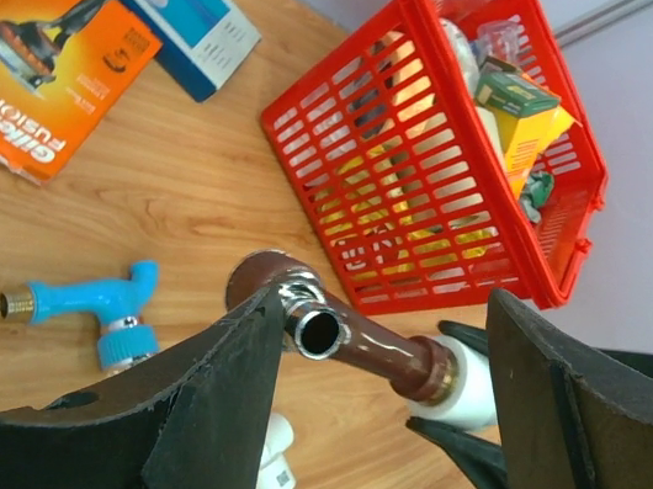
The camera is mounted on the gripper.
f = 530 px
(1) is the white elbow fitting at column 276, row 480 down or up from the brown faucet in the photo? one word answer
Solution: down
(2) Which way — right or left — should the gripper move to line up with the white cylinder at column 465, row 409?
Solution: right
(3) Across the image, toward the white elbow fitting, which way does the white cylinder need to go? Left or right?
Solution: left
(4) Right or left — which way should the gripper go to line up with the brown faucet?
Solution: left
(5) If someone slid the brown faucet over to the white cylinder, would it travel up or down in the frame?
Solution: down
(6) Would getting the white elbow fitting to the brown faucet involve moving it closer to the camera or farther from the camera?
Solution: closer
(7) If the white elbow fitting were pushed to the white cylinder, would it move closer to the viewer or farther from the viewer?
Solution: closer
